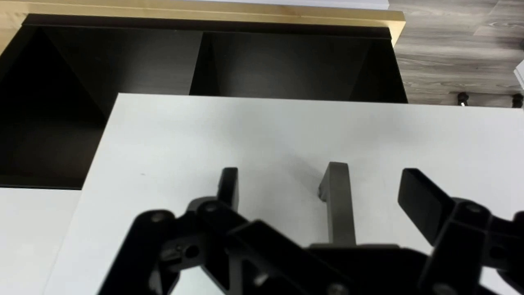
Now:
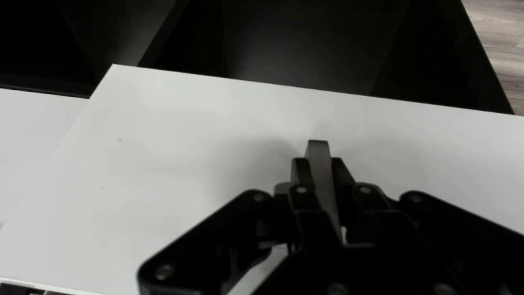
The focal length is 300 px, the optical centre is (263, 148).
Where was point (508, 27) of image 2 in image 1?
[464, 19]
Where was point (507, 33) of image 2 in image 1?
[463, 24]
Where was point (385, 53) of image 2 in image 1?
[350, 91]
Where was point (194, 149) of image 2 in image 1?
hidden
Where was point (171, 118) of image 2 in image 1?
hidden
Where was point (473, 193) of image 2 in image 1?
hidden
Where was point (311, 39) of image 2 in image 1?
[291, 85]
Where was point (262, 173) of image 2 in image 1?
hidden
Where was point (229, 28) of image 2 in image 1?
[223, 81]
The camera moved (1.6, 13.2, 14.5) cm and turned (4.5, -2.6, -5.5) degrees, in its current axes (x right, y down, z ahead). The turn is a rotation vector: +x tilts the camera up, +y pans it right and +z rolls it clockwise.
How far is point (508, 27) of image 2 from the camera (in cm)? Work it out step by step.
Same point in image 1: (464, 19)
Lens distortion: small
Without the rotation = (464, 19) rotated by (-4.5, 2.6, 5.5) degrees = (489, 63)
Shift in y = 63 - 27 = 36 px
Pixels from centre = 63 - 148 = -85 px
Depth = (focal length × move down - pixels from centre × move ahead) / shift = (300 × 13.2 - (-85) × 14.5) / 36 = (3960 - (-1232.5)) / 36 = 5192.5 / 36 = 144.2 cm
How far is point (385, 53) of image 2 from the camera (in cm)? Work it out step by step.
Same point in image 1: (350, 91)
Lens distortion: small
Without the rotation = (350, 91) rotated by (-4.5, 2.6, 5.5) degrees = (368, 124)
Shift in y = 124 - 53 = 71 px
Pixels from centre = 124 - 148 = -24 px
Depth = (focal length × move down - pixels from centre × move ahead) / shift = (300 × 13.2 - (-24) × 14.5) / 71 = (3960 - (-348)) / 71 = 4308 / 71 = 60.7 cm
